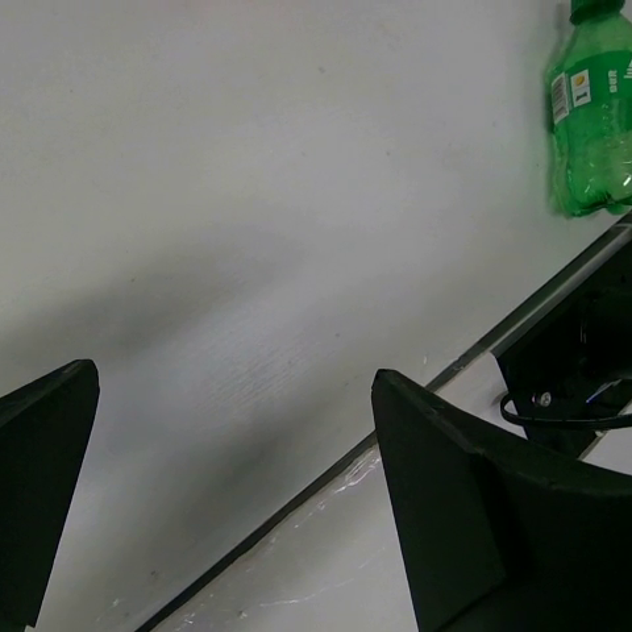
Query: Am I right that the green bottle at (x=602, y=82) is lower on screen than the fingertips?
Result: no
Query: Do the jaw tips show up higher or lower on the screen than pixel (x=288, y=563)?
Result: higher
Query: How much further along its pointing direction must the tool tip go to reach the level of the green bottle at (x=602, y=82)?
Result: approximately 25.5cm
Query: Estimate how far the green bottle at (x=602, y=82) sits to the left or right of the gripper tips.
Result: right 23.4cm
